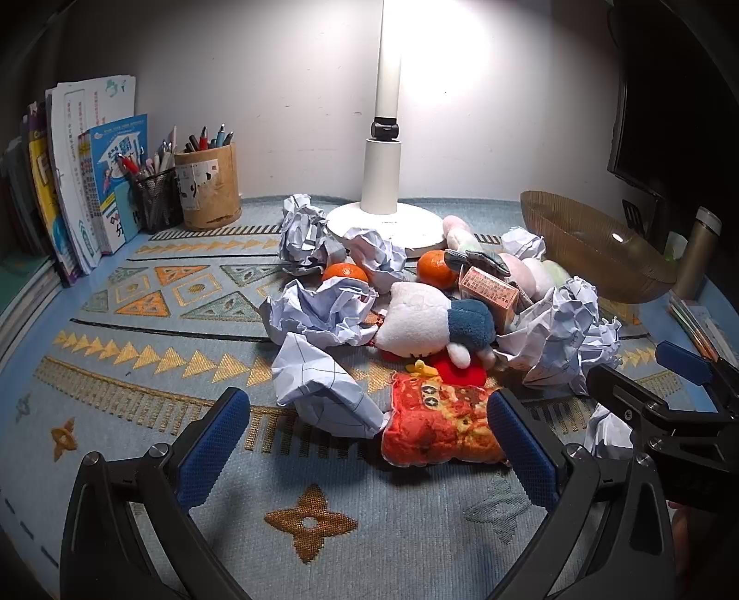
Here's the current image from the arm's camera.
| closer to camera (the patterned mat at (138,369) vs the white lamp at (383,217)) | The patterned mat. |
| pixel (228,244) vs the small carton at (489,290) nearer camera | The small carton at (489,290). |
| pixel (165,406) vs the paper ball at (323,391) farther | Pixel (165,406). |
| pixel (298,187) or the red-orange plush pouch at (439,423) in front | The red-orange plush pouch at (439,423). |
